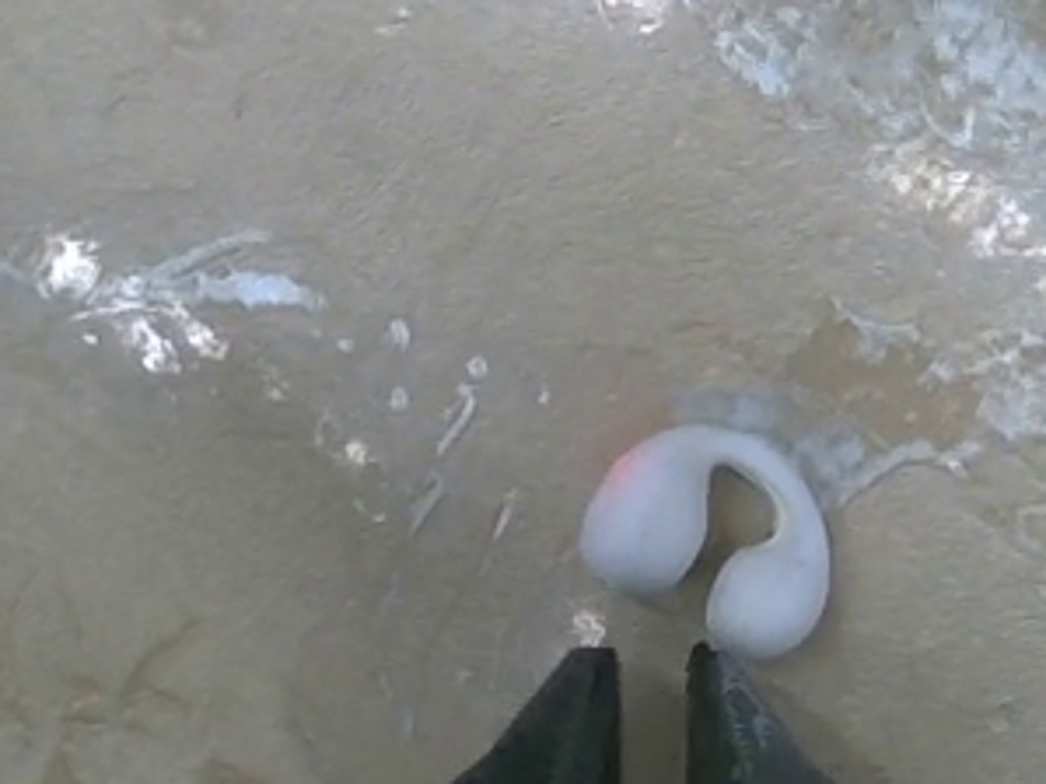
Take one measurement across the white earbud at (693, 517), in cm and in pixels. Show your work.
Real size ≈ 2.8 cm
Opposite edges: (610, 473), (826, 588)
Apparent size = √((826 − 610)² + (588 − 473)²) = 245 px
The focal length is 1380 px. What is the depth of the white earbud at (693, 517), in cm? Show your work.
Distance from the camera = focal length × real size ÷ apparent size = 1380 × 2.8 ÷ 245 = 15.8 cm
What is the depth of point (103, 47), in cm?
16.1
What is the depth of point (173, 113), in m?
0.161
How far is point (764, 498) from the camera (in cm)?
15.8
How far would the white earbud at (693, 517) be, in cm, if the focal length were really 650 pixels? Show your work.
Distance from the camera = focal length × real size ÷ apparent size = 650 × 2.8 ÷ 245 = 7.4 cm
